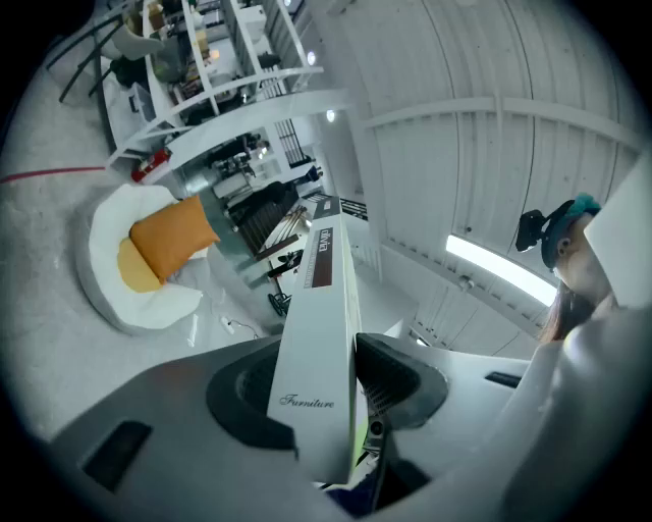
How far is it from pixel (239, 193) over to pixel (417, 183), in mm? 3379 millimetres
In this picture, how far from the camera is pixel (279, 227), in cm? 480.2 centimetres
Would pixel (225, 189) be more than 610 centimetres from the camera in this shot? No
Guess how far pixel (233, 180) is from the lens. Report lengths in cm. 263.9 centimetres
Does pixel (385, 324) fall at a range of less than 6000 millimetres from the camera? Yes
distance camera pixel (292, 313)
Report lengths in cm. 9.3 centimetres
